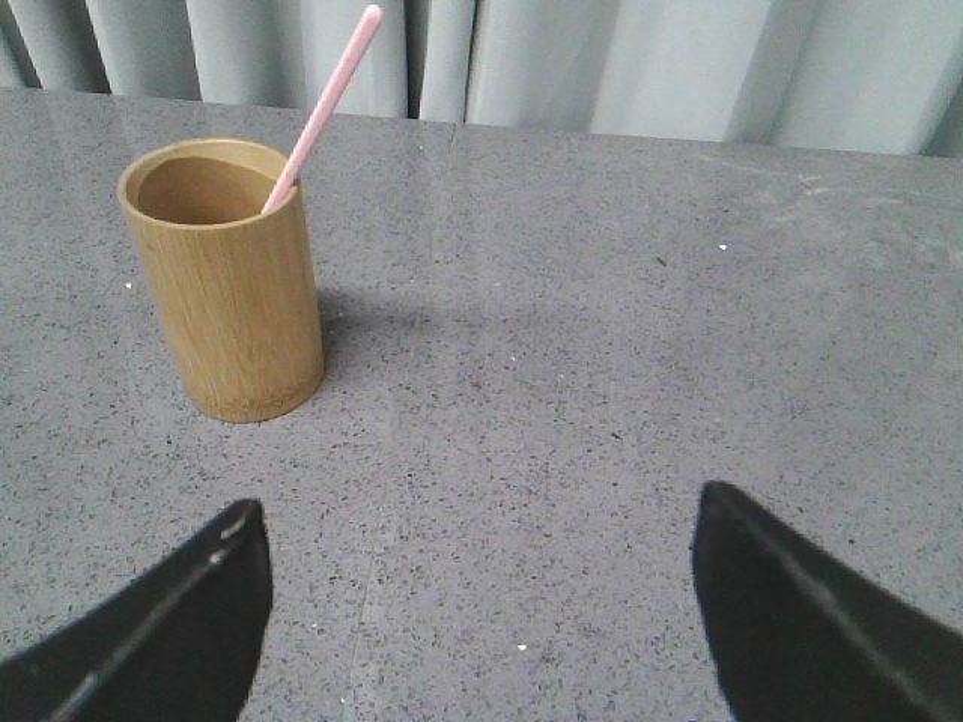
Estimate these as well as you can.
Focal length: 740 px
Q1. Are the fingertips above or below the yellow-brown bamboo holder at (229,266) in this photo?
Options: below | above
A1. below

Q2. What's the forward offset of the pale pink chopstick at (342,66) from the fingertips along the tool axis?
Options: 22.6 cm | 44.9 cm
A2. 22.6 cm

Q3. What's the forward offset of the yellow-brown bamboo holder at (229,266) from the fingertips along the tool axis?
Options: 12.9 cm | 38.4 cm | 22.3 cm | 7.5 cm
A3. 22.3 cm

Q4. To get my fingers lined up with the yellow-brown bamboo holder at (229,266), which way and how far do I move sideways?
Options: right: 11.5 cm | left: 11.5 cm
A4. left: 11.5 cm

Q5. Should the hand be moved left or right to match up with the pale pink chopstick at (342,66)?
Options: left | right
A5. left

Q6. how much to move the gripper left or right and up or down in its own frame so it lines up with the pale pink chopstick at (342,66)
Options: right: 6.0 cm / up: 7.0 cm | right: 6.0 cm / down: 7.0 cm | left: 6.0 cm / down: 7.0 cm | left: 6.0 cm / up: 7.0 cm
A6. left: 6.0 cm / up: 7.0 cm

